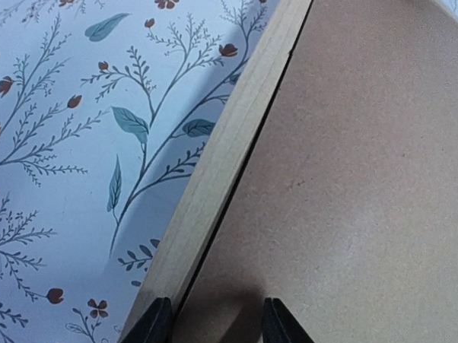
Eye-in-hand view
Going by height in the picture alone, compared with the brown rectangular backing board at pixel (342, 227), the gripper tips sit lower.
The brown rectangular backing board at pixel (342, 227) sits 7.3 cm from the gripper's fingertips.
